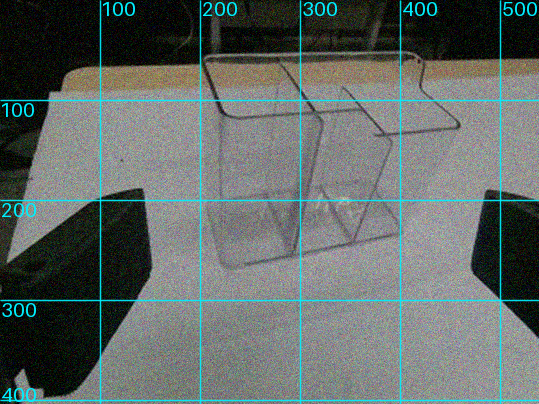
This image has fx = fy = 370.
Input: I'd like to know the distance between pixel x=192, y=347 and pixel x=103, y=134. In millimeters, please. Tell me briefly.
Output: Pixel x=103, y=134 lies at a distance from pixel x=192, y=347 of about 198mm.
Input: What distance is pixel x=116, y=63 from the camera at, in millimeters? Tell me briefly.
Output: The depth of pixel x=116, y=63 is 1687mm.
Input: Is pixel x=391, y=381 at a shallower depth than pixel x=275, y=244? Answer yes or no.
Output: Yes
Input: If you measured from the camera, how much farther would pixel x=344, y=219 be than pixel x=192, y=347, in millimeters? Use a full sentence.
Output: From the camera, pixel x=344, y=219 is more distant than pixel x=192, y=347 by 36mm.
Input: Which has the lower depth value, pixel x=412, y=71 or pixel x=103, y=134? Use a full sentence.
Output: In this photo, of pixel x=412, y=71 and pixel x=103, y=134, the one closer to the camera is pixel x=412, y=71.
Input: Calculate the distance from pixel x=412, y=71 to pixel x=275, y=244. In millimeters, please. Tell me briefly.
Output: The 3D distance between pixel x=412, y=71 and pixel x=275, y=244 comes to 135mm.
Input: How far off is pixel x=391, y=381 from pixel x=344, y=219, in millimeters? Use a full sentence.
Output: The actual distance between pixel x=344, y=219 and pixel x=391, y=381 is close to 89mm.
